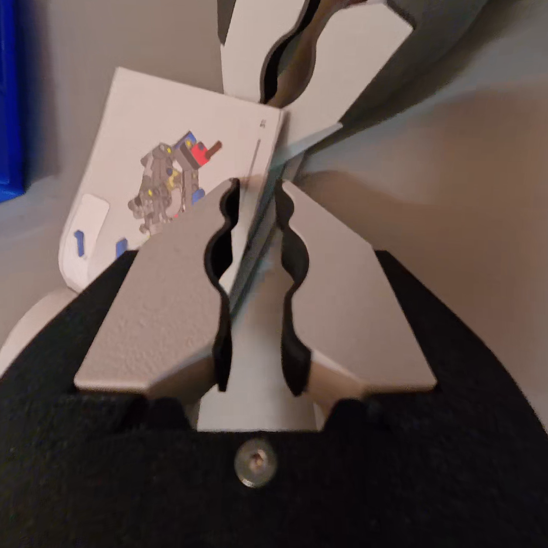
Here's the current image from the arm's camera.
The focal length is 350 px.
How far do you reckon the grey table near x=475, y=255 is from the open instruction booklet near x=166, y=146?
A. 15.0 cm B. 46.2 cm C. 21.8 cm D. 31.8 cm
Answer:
A
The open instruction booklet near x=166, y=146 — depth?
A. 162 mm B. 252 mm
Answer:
A
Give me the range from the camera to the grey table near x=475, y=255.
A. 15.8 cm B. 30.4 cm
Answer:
A
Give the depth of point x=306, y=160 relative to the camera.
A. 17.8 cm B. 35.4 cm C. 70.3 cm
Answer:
A
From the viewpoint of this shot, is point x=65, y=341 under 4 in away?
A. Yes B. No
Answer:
A
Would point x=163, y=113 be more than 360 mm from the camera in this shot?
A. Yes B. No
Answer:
B
